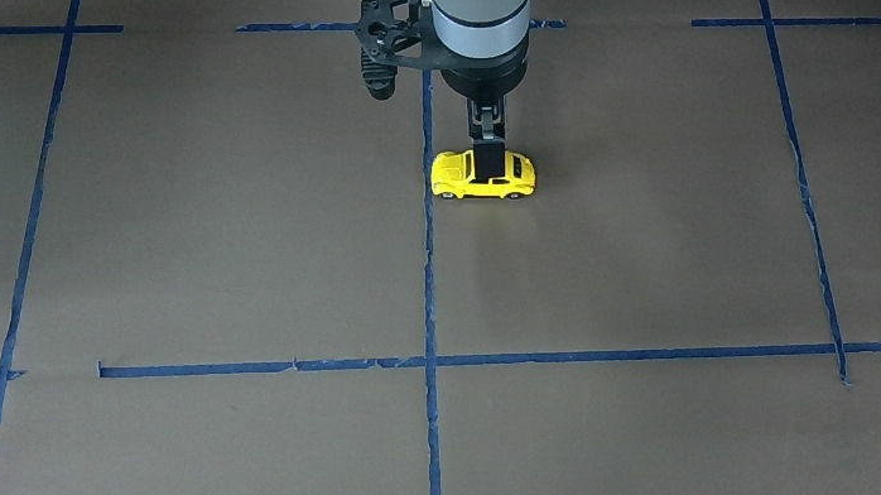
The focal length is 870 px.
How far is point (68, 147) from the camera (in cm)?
91.3
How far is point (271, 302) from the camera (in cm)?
85.2
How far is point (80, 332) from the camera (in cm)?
83.4
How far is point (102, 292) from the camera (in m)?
0.848
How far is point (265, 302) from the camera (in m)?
0.851
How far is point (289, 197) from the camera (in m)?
0.896
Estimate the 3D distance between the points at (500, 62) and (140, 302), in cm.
43.1
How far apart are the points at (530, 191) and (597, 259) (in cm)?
10.1
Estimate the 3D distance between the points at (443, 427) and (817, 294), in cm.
39.9
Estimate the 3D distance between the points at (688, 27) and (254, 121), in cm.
50.5
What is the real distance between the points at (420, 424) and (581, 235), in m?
0.252
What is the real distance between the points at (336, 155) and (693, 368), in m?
0.425
